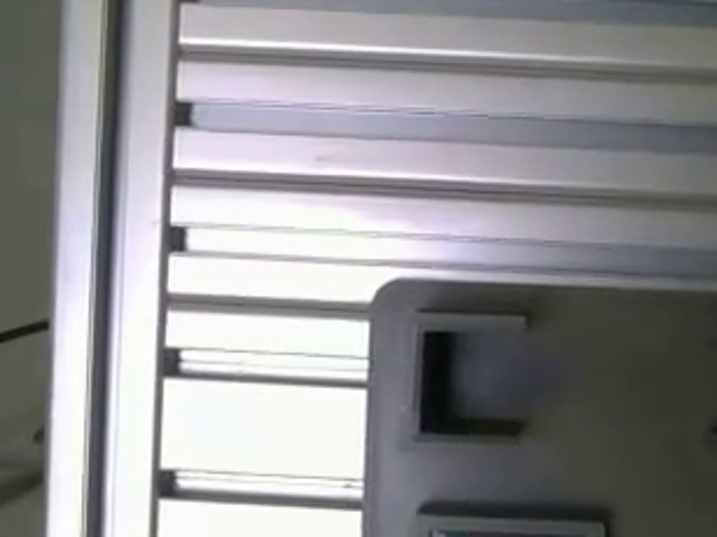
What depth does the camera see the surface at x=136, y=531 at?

approximately 30.5 centimetres

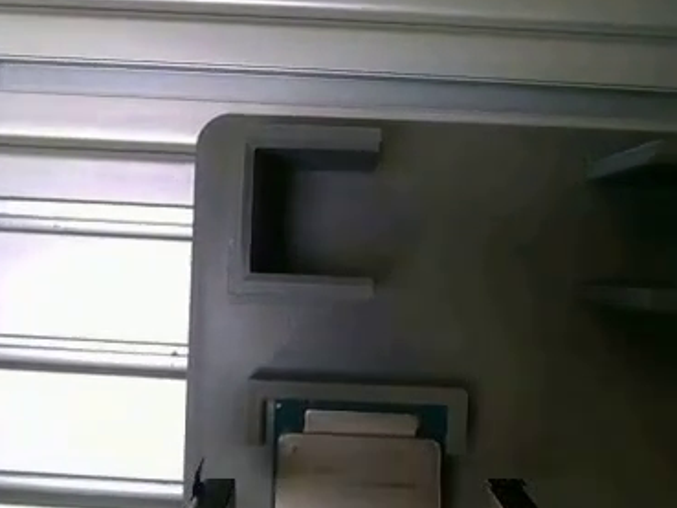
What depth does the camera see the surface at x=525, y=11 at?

approximately 20.8 centimetres

